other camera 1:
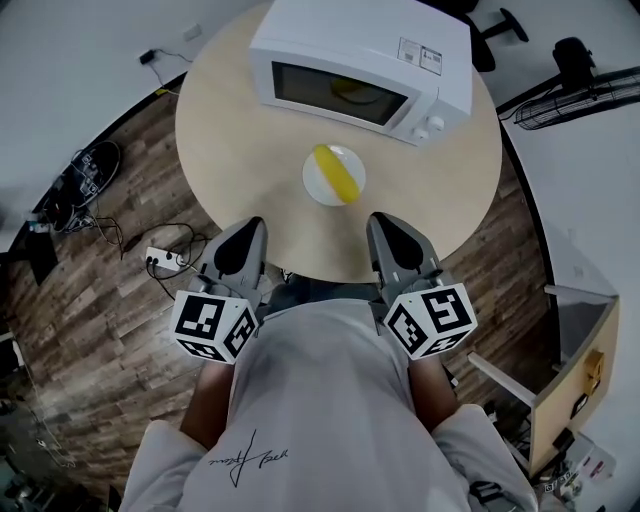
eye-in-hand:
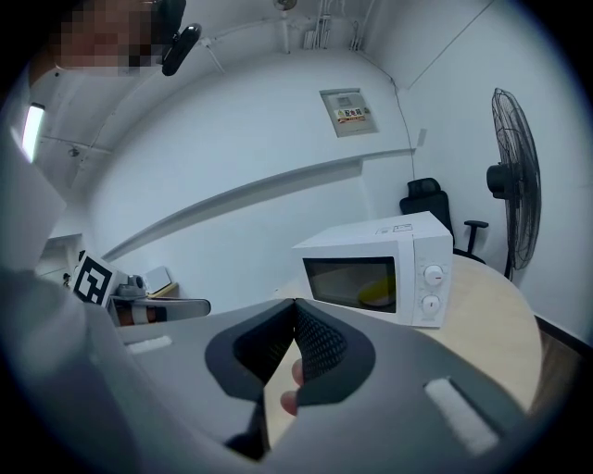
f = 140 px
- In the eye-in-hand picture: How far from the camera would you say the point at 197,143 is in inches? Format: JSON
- {"value_in": 42.3}
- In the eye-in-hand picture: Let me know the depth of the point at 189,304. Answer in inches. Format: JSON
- {"value_in": 5.9}
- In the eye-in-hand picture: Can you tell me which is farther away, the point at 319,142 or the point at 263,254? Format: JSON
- {"value": "point at 263,254"}
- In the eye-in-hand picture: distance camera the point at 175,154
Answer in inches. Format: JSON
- {"value_in": 42.6}
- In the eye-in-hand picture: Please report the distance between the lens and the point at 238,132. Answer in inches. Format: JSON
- {"value_in": 42.2}
